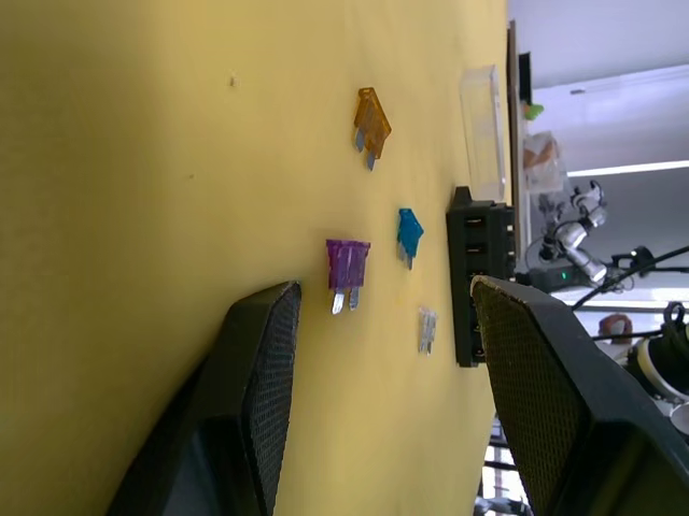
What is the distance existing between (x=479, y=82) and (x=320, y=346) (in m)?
0.249

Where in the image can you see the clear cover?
(483, 135)

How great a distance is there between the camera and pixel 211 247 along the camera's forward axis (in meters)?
0.076

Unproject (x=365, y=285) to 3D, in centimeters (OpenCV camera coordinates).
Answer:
(0.7, 1.1, 13.4)

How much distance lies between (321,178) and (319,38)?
37mm

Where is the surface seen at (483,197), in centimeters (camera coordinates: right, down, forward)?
(10.9, -4.1, 32.7)

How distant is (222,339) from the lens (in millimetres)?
67

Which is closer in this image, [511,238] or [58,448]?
[58,448]

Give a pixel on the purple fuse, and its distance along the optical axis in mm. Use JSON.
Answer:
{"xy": [347, 268], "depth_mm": 111}

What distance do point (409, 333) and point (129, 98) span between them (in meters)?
0.137

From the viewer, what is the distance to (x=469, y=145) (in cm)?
30.9

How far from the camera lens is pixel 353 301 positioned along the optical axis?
123mm

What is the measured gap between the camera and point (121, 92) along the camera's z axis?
0.061 meters

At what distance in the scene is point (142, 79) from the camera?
6.4 centimetres

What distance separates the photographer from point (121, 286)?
0.198ft

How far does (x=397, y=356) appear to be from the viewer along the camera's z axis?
15.9 centimetres

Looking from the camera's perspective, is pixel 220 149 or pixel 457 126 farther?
pixel 457 126

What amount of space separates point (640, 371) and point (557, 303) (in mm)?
436

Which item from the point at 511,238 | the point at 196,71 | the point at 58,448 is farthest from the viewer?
the point at 511,238
